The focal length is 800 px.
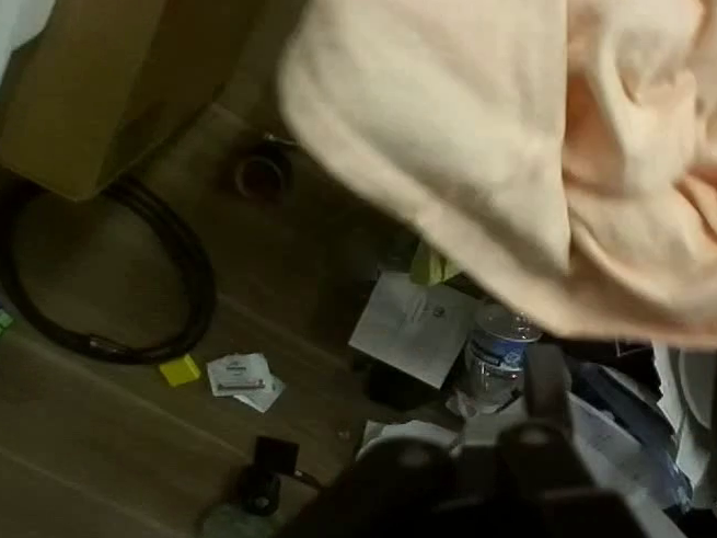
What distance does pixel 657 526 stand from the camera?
0.815m

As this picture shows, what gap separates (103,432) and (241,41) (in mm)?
503

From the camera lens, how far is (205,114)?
0.756 metres

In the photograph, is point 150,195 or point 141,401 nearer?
point 150,195

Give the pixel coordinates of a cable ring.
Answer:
(199, 275)

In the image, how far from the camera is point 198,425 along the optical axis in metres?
0.939

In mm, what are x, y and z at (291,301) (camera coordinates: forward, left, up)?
(836, 65, -34)

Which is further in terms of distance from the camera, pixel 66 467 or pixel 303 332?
pixel 66 467

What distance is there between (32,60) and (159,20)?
67mm

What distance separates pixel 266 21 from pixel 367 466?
25.04 inches

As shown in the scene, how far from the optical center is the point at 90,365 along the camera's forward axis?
0.923 metres

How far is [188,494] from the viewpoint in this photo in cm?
99.6

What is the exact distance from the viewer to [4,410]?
38.44 inches

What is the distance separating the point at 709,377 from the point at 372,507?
0.666 metres

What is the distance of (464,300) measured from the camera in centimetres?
76.2

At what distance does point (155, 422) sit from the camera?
0.948m

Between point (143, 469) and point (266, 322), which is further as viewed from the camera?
point (143, 469)

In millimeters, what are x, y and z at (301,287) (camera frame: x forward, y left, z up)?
(825, 55, -19)
